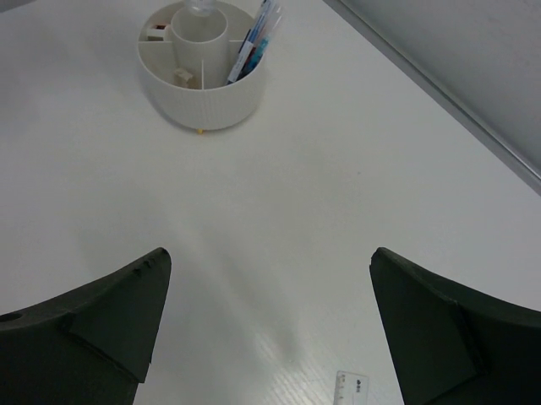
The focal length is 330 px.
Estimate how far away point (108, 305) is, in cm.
9.3
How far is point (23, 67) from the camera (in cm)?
46.2
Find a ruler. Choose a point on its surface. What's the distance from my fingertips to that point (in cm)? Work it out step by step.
Where the fingertips would meet: at (270, 257), depth ≈ 14.9 cm
Ruler: at (352, 386), depth ≈ 33.7 cm
Forward = object depth - fingertip depth = 33.7 - 14.9 = 18.8 cm
Right of the fingertips ≈ 8.1 cm
Down from the fingertips ≈ 16.2 cm
Straight-line distance = sqrt(forward^2 + right^2 + down^2) = sqrt(18.8^2 + 8.1^2 + 16.2^2) = 26.1 cm
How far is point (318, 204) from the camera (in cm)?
41.4
